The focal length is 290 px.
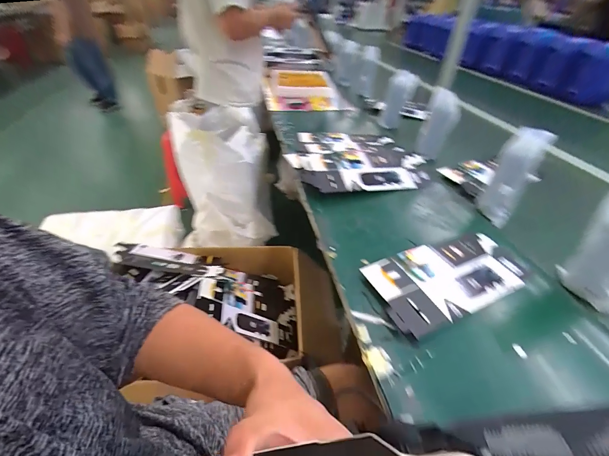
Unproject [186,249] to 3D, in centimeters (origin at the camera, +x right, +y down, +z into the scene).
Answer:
(-41.1, 7.6, 100.0)

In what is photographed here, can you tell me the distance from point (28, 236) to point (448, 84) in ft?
6.211

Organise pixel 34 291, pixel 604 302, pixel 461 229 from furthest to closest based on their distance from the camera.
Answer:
pixel 461 229, pixel 604 302, pixel 34 291

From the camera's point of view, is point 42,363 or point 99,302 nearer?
point 42,363

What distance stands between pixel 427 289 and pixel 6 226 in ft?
1.714

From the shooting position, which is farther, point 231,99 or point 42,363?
point 231,99

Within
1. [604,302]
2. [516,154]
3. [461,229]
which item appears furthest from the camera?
[461,229]

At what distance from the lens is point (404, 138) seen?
1361 mm

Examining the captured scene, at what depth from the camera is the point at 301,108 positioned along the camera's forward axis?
1.305 meters

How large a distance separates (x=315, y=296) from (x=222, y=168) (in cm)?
67.8

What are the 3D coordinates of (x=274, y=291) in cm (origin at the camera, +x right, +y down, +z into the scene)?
(-11.1, 24.1, 107.7)

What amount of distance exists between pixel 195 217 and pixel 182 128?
41.4 cm

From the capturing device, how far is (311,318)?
1.171 meters

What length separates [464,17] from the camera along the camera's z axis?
4.594 feet

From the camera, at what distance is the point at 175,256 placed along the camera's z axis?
3.119 feet

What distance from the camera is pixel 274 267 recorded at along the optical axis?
1065mm

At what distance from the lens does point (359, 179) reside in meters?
0.755

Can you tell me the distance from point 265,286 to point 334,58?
141.8cm

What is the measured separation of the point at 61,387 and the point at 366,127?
1.293m

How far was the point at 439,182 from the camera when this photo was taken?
841 millimetres

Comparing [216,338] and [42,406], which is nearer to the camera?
[42,406]

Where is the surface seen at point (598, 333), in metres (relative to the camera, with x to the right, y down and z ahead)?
(0.491, 0.176, 0.477)

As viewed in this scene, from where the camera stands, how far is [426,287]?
0.490m
